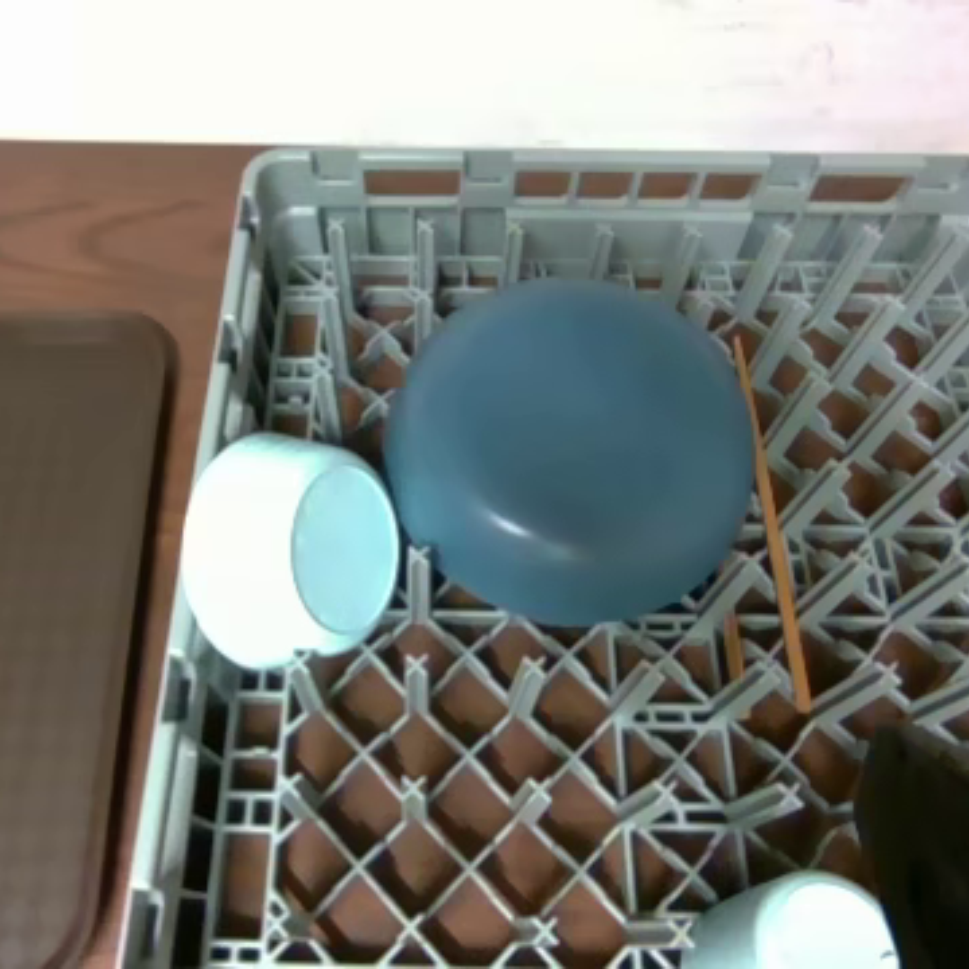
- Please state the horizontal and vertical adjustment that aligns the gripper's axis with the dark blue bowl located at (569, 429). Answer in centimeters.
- 7.4cm right, 8.6cm down
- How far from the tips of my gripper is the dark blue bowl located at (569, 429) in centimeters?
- 35.2cm
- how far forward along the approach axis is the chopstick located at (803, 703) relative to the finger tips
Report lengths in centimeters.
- 29.2cm
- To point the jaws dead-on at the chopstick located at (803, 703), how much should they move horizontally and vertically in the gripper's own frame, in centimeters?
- 20.0cm right, 22.1cm down
